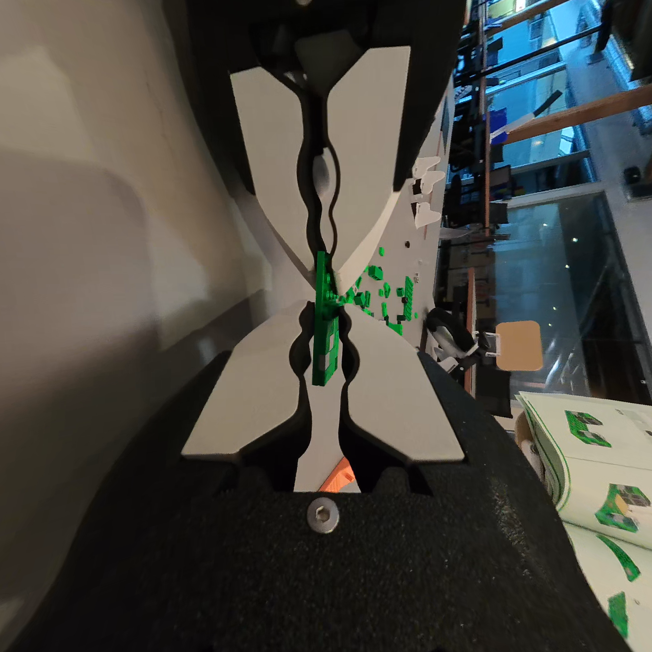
Looking at this photo, what's the depth of the spot at pixel x=620, y=204 in mm?

4129 mm

How far does the spot at pixel x=199, y=421 sit from the spot at pixel x=209, y=458 in mm?

11 mm

Pick the farther one: the spot at pixel x=209, y=458 or the spot at pixel x=399, y=312.

the spot at pixel x=399, y=312

Tell me how far it is between the spot at pixel x=155, y=391 and the spot at pixel x=620, y=204. In mm, please.

6327 mm

The spot at pixel x=199, y=421 vs the spot at pixel x=578, y=87: is the first one nearer the camera?

yep

What's the distance to the spot at pixel x=155, y=391 from the camera position in mm?

106 mm

please estimate depth for the spot at pixel x=489, y=238
In mm, please.

3336 mm

